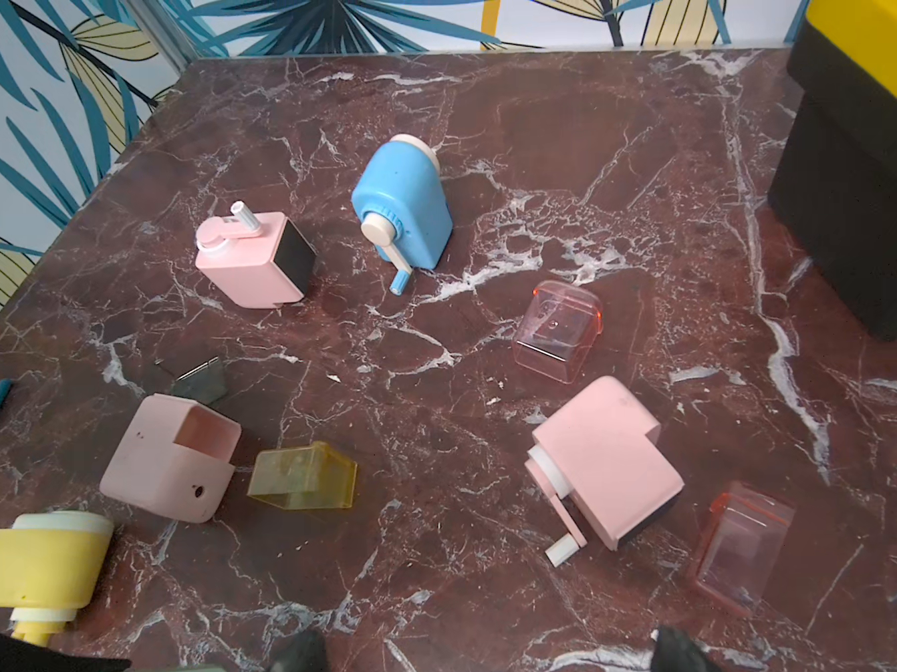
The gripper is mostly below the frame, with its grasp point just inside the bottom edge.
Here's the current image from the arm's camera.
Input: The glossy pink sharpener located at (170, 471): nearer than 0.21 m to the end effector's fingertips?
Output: No.
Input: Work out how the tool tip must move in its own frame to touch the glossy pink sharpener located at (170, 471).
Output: 0.226 m left, 0.100 m down, 0.199 m forward.
